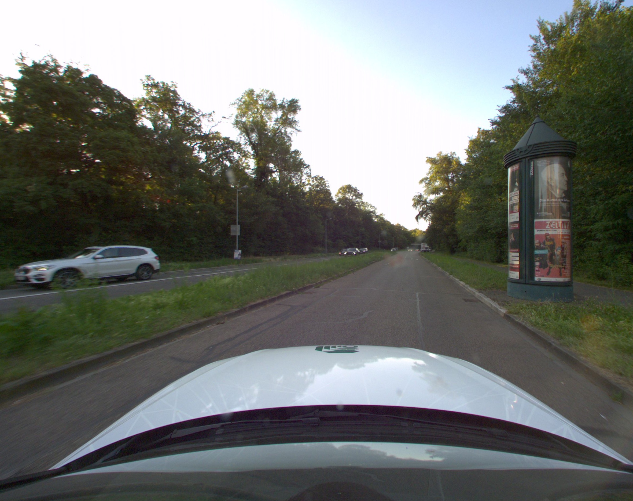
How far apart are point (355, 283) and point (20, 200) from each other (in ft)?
57.9

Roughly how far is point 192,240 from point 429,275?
67.4ft

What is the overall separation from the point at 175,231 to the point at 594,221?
94.9 feet

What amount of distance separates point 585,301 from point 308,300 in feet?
22.6

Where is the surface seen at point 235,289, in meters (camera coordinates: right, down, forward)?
(-2.35, 1.13, 7.86)

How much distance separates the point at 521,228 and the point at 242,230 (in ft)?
95.1

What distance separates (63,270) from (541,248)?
16.1m

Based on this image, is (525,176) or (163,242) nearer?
(525,176)

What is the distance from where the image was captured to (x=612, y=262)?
9656 millimetres

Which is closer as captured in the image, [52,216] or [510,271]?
[510,271]

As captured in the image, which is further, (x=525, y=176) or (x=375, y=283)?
(x=375, y=283)

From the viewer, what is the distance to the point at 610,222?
9.25 metres

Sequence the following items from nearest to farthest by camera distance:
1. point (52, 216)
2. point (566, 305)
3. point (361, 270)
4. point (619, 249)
point (566, 305) → point (619, 249) → point (361, 270) → point (52, 216)

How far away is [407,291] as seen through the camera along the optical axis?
31.3 feet

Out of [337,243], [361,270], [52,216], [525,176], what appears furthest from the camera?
[337,243]

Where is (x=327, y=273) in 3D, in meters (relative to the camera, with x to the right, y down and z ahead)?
(0.62, 1.20, 13.79)

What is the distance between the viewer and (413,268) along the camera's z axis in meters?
19.6

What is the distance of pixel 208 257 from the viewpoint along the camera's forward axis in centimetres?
2689

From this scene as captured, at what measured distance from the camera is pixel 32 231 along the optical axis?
19253mm

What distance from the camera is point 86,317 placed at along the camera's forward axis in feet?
14.4

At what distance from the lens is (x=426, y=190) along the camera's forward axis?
57334 millimetres

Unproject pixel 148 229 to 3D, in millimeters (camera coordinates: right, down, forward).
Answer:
(-13896, -1719, 22575)

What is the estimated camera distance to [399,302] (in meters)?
7.47
